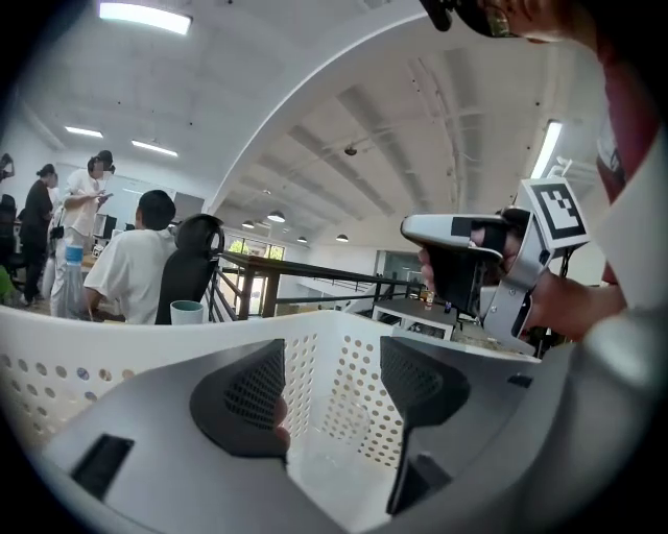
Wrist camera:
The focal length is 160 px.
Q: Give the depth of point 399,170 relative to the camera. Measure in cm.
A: Somewhere near 325.3 cm.
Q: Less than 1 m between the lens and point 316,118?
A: no
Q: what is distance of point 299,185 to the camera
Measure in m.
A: Roughly 4.725 m from the viewpoint.
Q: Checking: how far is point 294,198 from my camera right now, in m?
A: Close to 6.108 m.
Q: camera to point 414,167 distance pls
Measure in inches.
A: It's about 123.2 in away.
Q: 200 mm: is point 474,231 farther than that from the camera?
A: no
